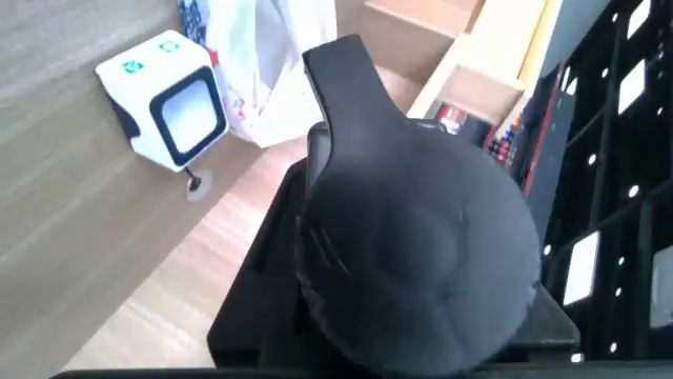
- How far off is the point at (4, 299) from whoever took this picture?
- Approximately 34.5cm
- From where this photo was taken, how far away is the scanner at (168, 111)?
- Approximately 34.0cm
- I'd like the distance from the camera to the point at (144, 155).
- Approximately 38.9cm
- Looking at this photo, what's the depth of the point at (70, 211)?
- Approximately 36.5cm
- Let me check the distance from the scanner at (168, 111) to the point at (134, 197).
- Approximately 16.3cm
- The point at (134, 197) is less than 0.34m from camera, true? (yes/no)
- No
